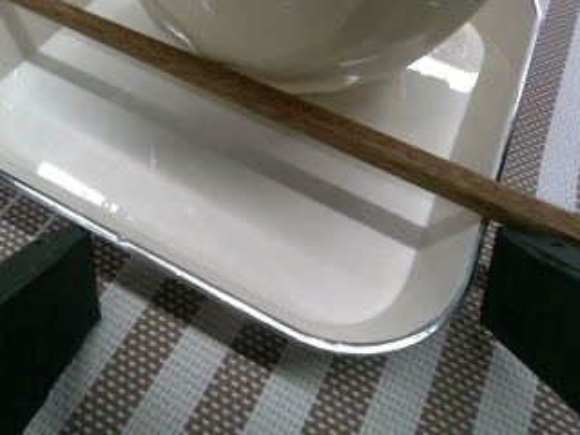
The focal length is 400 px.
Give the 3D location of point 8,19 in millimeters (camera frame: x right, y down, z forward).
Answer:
(-87, -61, 113)

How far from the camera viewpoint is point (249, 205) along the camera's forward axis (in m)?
0.109

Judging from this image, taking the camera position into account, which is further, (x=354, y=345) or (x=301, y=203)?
(x=301, y=203)

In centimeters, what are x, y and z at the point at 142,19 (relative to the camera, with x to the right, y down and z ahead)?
(-5.3, -7.1, 13.5)

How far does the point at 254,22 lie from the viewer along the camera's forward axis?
0.080 meters

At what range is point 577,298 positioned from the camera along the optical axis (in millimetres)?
70

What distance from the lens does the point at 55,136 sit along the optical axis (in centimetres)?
11.0

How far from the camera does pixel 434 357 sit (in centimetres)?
10.0

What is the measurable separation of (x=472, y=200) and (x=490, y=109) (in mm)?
47

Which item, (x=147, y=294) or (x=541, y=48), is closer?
(x=147, y=294)

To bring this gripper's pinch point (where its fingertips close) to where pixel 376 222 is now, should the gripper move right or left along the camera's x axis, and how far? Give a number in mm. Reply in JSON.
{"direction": "right", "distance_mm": 25}

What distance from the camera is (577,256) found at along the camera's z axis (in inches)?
2.91

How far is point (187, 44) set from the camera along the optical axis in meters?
0.099

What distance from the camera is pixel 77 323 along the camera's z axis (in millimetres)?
72

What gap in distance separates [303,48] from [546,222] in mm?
62

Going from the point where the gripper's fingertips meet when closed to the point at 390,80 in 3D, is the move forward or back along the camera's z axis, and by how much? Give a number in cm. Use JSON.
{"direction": "forward", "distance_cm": 2.4}

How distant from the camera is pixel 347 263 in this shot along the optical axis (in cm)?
10.6

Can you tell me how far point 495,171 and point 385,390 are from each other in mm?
60

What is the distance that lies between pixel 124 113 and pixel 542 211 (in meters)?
0.113

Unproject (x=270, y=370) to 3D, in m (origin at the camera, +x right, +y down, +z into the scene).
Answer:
(-0.005, 0.036, 0.092)

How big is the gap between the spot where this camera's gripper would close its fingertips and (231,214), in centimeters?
1.7

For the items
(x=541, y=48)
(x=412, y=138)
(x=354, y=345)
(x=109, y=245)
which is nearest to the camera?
(x=354, y=345)

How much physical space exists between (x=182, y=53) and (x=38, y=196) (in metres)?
0.050

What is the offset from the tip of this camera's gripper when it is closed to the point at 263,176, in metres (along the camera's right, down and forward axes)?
(-0.006, -0.018, 0.001)

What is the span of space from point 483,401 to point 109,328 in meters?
0.090

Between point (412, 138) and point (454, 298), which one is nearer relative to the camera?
point (454, 298)

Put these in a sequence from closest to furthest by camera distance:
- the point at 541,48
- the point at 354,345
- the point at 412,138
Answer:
the point at 354,345, the point at 412,138, the point at 541,48
